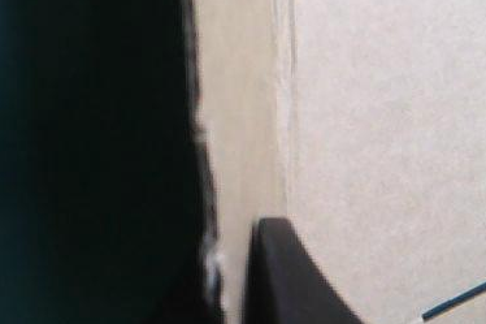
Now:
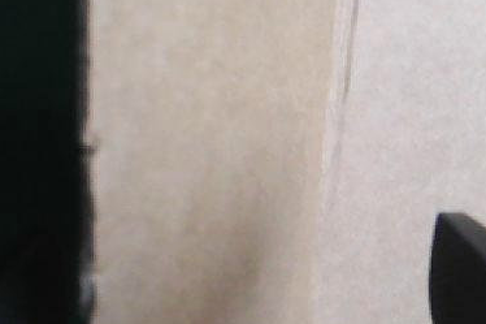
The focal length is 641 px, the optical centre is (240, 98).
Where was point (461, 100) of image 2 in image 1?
[414, 58]
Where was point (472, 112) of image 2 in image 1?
[426, 69]
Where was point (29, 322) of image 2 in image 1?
on the gripper
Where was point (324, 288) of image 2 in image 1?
hidden
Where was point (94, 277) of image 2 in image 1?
moved
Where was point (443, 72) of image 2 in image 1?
[391, 31]
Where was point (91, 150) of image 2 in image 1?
moved
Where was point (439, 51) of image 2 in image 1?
[384, 11]
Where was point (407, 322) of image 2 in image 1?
[389, 283]
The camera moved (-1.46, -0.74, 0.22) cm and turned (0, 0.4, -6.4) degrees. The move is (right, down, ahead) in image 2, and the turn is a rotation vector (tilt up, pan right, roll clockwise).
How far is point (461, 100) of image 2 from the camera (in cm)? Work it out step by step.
In image 1: (414, 58)
Lens distortion: small
Corrected for the turn = (414, 58) rotated by (0, -0.4, 6.4) degrees = (413, 77)
Parallax in x = 413 − 461 = -48 px
Pixels from centre = 413 − 240 = 173 px
Depth = (focal length × move right − pixels from centre × move ahead) ÷ parallax = (641 × (-1.46) − 173 × 0.22) ÷ (-48) = (-935.86 − 38.06) ÷ (-48) = -973.92 ÷ (-48) = 20.3 cm
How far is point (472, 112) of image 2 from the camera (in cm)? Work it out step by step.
In image 1: (426, 69)
Lens distortion: small
Corrected for the turn = (426, 69) rotated by (0, -0.4, 6.4) degrees = (423, 90)
Parallax in x = 423 − 472 = -49 px
Pixels from centre = 423 − 240 = 183 px
Depth = (focal length × move right − pixels from centre × move ahead) ÷ parallax = (641 × (-1.46) − 183 × 0.22) ÷ (-49) = (-935.86 − 40.26) ÷ (-49) = -976.12 ÷ (-49) = 19.9 cm
